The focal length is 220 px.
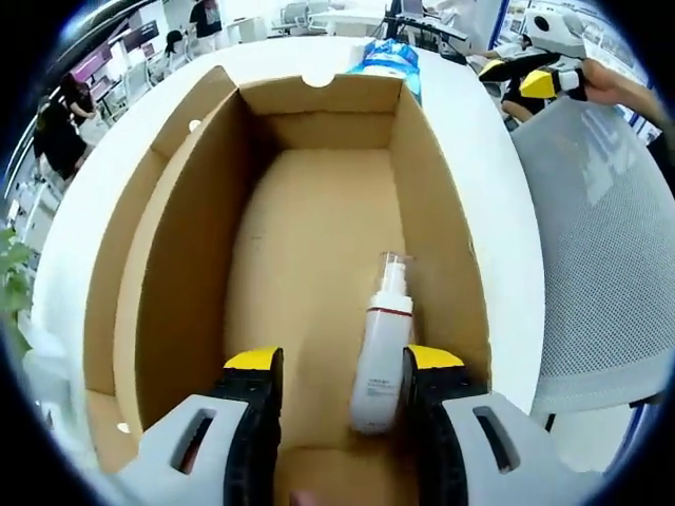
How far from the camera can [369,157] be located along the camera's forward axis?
22.2cm

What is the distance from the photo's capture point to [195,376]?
4.10 inches

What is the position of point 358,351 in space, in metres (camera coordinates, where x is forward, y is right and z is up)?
(0.148, 0.009, -0.072)

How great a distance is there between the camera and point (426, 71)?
371 mm

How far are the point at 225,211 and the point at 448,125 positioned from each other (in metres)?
0.310

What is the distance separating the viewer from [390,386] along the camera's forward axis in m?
0.104

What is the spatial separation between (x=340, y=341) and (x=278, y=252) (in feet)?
0.278

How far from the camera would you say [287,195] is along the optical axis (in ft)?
0.654

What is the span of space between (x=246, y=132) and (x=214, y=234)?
10.8cm

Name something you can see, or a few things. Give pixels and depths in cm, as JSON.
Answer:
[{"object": "spray bottle", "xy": [380, 353], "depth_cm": 11.2}]

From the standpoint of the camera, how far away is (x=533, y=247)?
188 millimetres

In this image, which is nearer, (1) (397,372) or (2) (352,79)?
(1) (397,372)

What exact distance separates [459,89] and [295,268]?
1.618ft

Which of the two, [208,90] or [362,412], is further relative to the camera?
[208,90]

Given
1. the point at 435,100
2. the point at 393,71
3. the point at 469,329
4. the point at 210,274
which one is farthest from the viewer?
the point at 435,100

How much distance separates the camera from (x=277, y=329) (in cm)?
15.2

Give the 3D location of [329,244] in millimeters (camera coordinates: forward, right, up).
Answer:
(180, -13, 6)

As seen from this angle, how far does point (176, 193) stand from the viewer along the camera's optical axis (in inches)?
3.98
